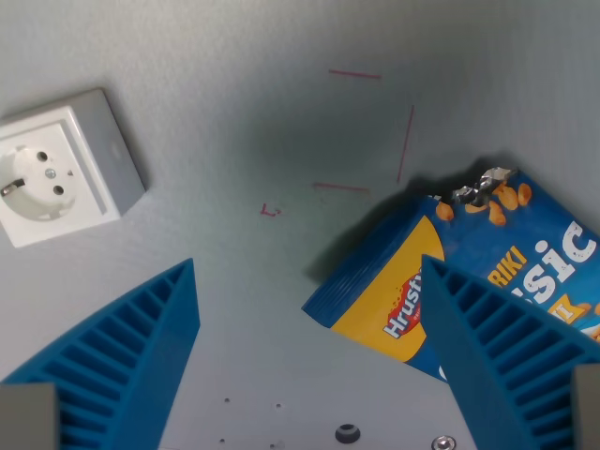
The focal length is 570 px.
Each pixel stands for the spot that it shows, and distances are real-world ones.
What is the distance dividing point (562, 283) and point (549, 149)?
0.222ft

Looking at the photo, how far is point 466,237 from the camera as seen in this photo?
0.920 feet

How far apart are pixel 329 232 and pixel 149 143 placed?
0.341 ft

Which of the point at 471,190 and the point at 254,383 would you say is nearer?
the point at 471,190

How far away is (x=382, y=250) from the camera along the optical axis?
284 millimetres

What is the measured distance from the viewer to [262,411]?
0.359 metres

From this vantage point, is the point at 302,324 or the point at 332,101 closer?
the point at 332,101

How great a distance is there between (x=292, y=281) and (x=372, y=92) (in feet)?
0.369

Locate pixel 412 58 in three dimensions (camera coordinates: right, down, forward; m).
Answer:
(0.053, -0.085, 0.272)

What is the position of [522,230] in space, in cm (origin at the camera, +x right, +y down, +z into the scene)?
(10.6, -0.4, 27.4)

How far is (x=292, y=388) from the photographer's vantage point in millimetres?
352

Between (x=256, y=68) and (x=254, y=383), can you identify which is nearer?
(x=256, y=68)

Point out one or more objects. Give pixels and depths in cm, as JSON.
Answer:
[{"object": "bolt", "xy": [348, 433], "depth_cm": 36.6}, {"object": "grey table", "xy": [234, 122], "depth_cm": 28.4}, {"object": "white wall socket block", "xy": [61, 169], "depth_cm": 26.0}]

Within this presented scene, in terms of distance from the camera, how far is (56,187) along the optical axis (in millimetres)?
272

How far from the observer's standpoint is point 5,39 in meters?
0.266

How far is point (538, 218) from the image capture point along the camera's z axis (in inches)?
10.67

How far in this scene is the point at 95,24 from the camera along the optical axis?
0.868 ft

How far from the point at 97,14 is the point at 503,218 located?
0.212 meters
